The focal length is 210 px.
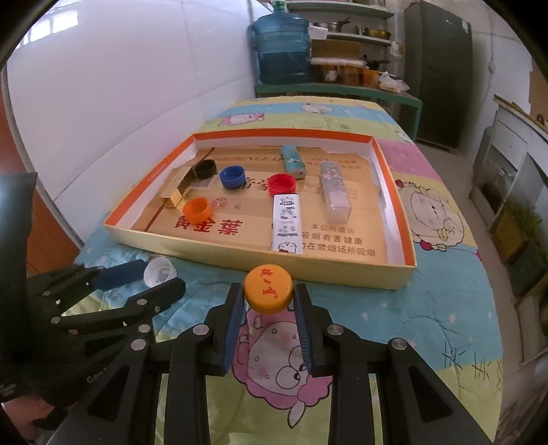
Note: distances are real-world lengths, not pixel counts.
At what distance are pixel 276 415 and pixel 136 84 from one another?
48.1 cm

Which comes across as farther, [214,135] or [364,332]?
[214,135]

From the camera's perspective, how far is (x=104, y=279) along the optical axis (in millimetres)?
134

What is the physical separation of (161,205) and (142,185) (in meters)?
0.04

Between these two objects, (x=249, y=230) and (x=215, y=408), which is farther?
(x=249, y=230)

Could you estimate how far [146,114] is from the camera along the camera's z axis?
302 mm

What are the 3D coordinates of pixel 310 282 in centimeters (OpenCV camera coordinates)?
(3.1, 3.7, 15.5)

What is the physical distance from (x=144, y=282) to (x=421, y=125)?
218.0 cm

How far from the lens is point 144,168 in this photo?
332mm

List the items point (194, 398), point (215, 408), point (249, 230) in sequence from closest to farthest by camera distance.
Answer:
point (194, 398) → point (215, 408) → point (249, 230)

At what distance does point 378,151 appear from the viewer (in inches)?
9.06

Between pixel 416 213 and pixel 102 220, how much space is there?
418 millimetres

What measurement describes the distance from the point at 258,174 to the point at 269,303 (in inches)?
7.04

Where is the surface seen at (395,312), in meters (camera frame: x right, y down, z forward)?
(0.093, 0.058, 0.129)

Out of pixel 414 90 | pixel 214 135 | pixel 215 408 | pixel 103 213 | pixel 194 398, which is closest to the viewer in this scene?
pixel 194 398

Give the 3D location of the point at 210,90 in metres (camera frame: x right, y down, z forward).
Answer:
(-0.173, -0.415, 0.490)

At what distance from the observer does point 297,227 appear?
177 mm

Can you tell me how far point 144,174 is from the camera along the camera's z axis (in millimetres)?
332

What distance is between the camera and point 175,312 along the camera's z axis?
14.8 centimetres

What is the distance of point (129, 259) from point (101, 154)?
0.20 meters

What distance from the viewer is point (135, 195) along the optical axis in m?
0.23

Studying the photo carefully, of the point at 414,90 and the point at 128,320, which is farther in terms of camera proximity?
the point at 414,90

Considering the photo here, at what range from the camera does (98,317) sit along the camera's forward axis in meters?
0.08
